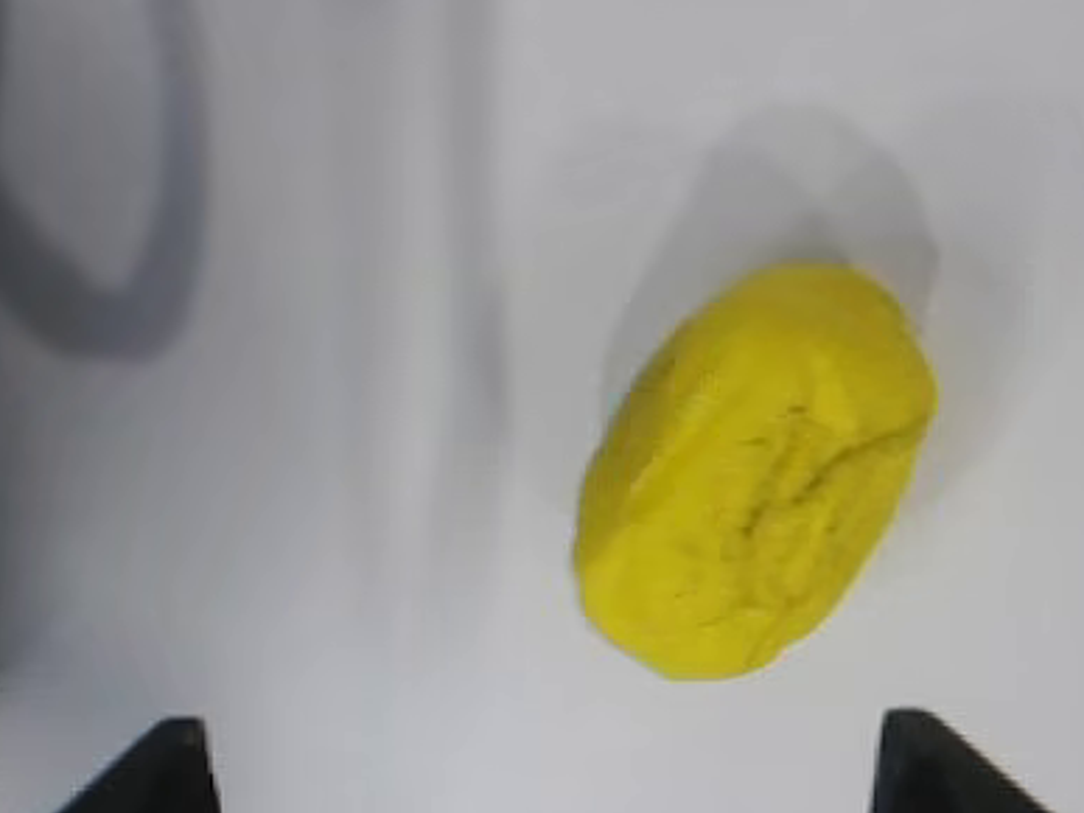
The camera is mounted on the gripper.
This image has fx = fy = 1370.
Q: Set the gripper width for the lemon: how wide is it? Roughly is fine.
A: About 5 cm
Q: The lemon — real length? Roughly is fine.
A: About 8 cm
Q: The lemon is how far from the camera? Roughly is fine.
A: About 22 cm
